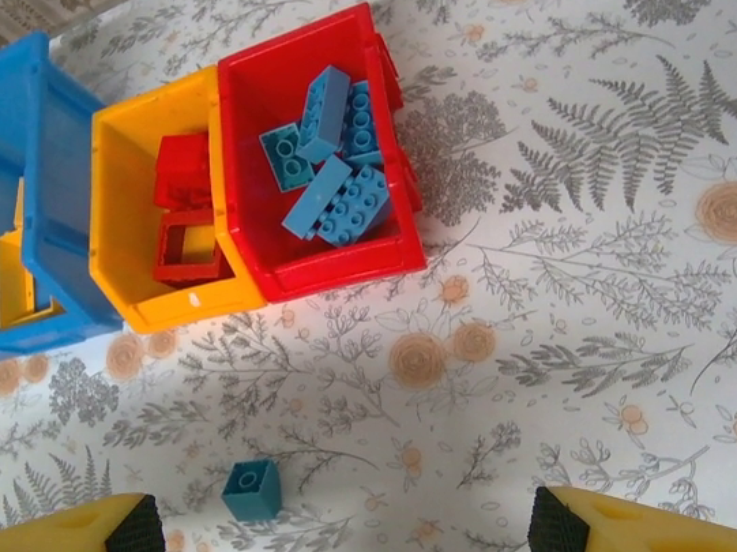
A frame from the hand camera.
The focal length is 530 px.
Q1. If the photo were rotated 180 degrees, which side of the red lego @ (181, 188) would the long blue lego @ (300, 222) be on, right or left?
A1. Left.

Q2. Which horizontal direction in the image must a gripper holding the red lego @ (181, 188) go to deliver it to the long blue lego @ (300, 222), right or left?
A2. Right.

